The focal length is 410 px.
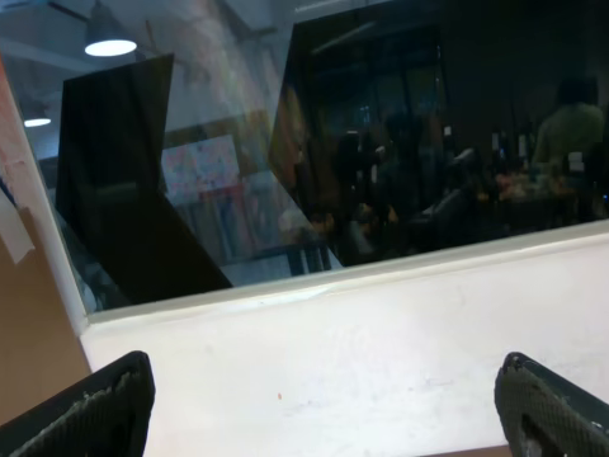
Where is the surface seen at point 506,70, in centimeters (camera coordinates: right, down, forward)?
(32.9, -25.6, 65.2)

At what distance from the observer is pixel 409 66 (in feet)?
2.184

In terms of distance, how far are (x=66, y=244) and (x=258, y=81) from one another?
47.7 cm

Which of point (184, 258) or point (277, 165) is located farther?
point (184, 258)

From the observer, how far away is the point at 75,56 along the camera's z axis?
2.376 feet

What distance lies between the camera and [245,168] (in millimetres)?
732

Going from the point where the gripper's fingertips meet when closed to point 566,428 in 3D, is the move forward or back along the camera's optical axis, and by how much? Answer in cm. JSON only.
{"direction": "back", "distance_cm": 2.8}

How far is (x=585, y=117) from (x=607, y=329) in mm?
363

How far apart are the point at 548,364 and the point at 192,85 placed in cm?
79.1

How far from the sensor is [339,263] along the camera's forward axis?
2.470ft

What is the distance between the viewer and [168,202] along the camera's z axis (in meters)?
0.763

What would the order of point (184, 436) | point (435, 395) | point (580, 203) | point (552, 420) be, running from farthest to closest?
point (184, 436), point (435, 395), point (580, 203), point (552, 420)

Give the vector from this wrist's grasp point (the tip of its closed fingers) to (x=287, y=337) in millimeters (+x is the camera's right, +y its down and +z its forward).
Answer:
(-33, 163, 653)

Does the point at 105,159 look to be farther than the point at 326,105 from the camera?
Yes

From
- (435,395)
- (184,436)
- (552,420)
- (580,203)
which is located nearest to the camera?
(552,420)

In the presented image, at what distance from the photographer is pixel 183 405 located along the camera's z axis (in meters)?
0.800

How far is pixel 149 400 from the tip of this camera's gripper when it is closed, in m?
0.041

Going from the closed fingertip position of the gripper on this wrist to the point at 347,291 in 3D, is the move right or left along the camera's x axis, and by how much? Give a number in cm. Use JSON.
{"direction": "right", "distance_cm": 7.2}

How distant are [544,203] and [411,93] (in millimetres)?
298

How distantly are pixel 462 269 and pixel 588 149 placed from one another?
0.289 m

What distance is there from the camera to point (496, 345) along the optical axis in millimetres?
709

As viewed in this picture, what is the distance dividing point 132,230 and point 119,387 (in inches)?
29.74

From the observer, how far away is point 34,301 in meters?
0.703

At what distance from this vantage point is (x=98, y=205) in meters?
0.779

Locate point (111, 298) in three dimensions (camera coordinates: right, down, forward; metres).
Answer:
(-0.378, 0.138, 0.818)

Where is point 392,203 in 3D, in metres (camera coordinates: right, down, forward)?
(0.155, -0.043, 0.718)
